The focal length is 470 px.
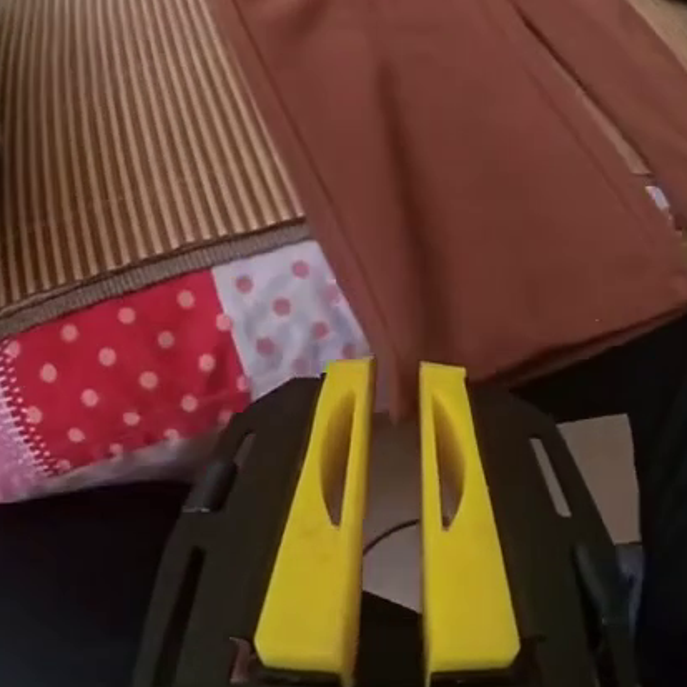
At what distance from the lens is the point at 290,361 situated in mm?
281

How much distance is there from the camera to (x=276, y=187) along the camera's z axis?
0.932 feet

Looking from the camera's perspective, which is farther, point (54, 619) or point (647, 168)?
point (647, 168)

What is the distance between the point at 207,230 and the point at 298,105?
11.6cm

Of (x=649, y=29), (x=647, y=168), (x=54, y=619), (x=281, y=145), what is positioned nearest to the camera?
(x=54, y=619)

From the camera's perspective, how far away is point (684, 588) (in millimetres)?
337

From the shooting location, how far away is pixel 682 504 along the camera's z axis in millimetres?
389

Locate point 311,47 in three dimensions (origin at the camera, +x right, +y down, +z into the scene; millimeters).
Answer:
(-29, -225, 321)

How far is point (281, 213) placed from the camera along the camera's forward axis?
11.00 inches

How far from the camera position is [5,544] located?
0.219 m

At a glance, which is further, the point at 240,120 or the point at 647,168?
the point at 647,168

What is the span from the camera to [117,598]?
8.63 inches

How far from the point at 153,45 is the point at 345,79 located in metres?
0.151

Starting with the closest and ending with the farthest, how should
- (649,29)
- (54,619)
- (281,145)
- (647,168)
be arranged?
1. (54,619)
2. (281,145)
3. (647,168)
4. (649,29)

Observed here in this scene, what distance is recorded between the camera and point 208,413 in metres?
0.270

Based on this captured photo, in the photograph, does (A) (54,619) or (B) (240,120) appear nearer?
(A) (54,619)

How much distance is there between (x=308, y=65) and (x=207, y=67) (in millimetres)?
74

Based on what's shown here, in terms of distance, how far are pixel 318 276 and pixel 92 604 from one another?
0.742ft

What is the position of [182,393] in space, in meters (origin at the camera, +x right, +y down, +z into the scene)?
(-0.093, 0.027, 0.260)

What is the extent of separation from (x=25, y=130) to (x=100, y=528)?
10.49 inches

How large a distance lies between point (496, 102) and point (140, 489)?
38.3 cm

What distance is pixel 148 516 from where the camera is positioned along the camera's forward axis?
281mm

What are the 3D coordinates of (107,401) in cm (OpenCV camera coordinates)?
(-13.2, 3.0, 24.4)
